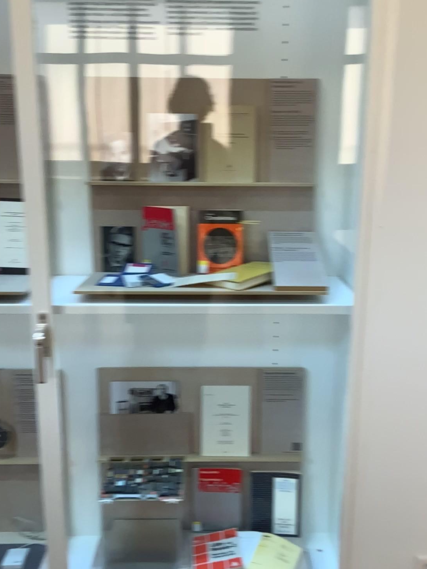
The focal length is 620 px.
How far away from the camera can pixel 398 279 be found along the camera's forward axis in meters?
1.66

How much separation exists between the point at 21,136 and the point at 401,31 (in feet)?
3.65

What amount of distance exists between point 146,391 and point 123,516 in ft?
1.65

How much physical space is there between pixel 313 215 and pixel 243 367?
570 mm

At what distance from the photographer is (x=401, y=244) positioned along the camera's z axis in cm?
164

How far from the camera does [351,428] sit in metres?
1.77

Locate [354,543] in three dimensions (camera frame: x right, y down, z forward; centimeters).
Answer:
(42, 77, 186)

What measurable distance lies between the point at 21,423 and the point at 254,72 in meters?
1.40

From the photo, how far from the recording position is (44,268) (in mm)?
1860

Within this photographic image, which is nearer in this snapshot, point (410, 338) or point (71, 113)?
point (410, 338)

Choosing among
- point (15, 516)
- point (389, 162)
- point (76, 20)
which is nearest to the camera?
point (389, 162)

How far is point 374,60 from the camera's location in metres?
1.51

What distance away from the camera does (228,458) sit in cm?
216

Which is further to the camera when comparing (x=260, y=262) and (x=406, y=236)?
(x=260, y=262)

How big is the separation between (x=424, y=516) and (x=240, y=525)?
0.67m

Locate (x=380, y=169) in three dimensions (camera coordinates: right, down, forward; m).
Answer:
(0.43, -0.30, 1.58)

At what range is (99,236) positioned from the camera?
198 centimetres

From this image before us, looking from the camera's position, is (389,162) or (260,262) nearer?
(389,162)

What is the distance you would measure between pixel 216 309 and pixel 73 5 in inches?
39.7

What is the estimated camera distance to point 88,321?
2.10m

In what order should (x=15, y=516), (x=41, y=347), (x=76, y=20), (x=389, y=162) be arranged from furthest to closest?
(x=15, y=516) → (x=76, y=20) → (x=41, y=347) → (x=389, y=162)

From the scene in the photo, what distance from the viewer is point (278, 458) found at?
217 centimetres

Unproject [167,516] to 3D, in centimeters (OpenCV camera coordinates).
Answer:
(-17, 83, 225)
